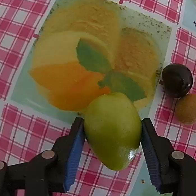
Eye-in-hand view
Exceeds 2 centimetres in width: the green mango seen at (112, 130)? Yes or no?
yes
What's the distance from my viewpoint to the green mango seen at (112, 130)? Answer in a sentence.
It's about 9.8 centimetres away.
